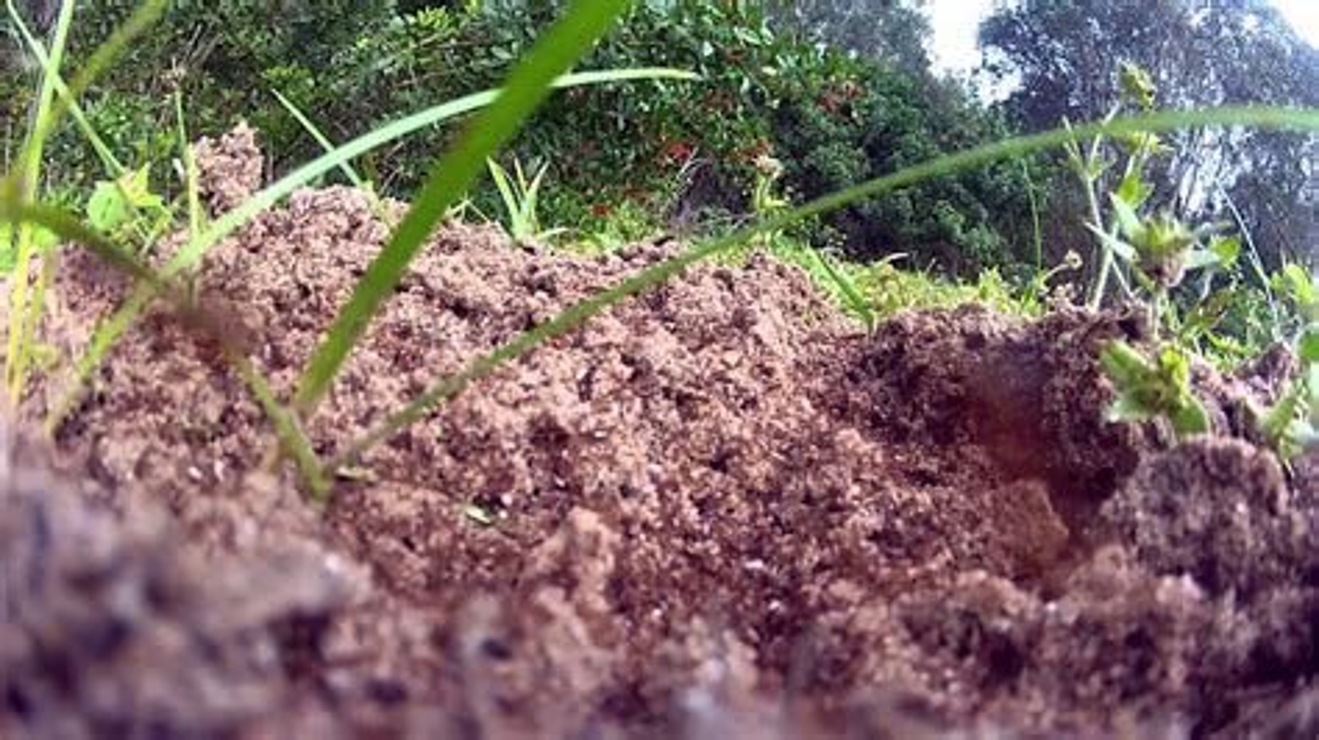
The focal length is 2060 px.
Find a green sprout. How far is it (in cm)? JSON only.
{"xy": [1153, 388], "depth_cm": 40.5}
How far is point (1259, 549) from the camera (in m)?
0.363
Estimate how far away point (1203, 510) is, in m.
0.366
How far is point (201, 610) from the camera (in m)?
0.242
